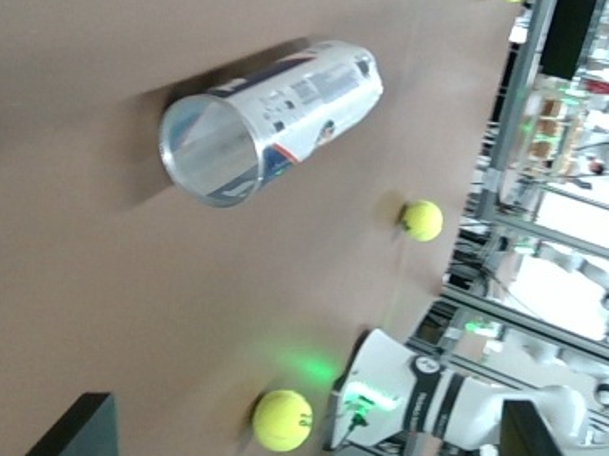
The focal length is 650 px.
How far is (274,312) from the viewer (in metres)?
0.711

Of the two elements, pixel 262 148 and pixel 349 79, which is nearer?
pixel 262 148

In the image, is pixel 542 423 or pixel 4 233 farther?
pixel 4 233

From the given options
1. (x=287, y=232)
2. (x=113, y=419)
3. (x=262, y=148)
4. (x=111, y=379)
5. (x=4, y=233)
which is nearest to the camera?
(x=113, y=419)

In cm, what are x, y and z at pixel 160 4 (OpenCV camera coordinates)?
(-8.4, -13.1, 38.0)

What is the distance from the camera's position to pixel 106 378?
0.469 metres

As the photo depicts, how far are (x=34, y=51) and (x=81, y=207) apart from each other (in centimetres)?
10.0

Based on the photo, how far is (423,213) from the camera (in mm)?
1066

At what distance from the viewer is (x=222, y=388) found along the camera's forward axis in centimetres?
65.4

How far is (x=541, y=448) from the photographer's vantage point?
0.410ft

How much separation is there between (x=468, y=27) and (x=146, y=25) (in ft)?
2.677

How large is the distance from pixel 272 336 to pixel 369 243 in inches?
11.19

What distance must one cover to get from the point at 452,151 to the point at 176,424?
86.2cm

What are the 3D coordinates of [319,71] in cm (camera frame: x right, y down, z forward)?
(1.2, -12.2, 50.1)

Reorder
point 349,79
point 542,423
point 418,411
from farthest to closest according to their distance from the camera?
point 418,411 → point 349,79 → point 542,423

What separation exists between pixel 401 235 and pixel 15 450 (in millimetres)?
820

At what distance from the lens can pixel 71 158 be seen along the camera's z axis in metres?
0.363

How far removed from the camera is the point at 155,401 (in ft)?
1.783

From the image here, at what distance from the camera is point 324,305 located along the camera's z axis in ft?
2.844

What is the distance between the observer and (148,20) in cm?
37.7

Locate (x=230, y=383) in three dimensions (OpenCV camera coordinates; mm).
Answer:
(-73, 156, 672)

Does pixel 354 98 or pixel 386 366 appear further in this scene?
pixel 386 366

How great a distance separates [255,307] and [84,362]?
244 mm
